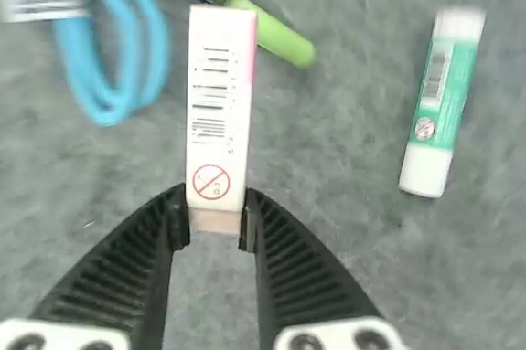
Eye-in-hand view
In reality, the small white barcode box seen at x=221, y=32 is 1.7 cm wide.
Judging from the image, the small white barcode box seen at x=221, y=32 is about 6.5 cm long.
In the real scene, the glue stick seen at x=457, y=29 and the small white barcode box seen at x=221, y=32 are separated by 12.4 cm, point to point.
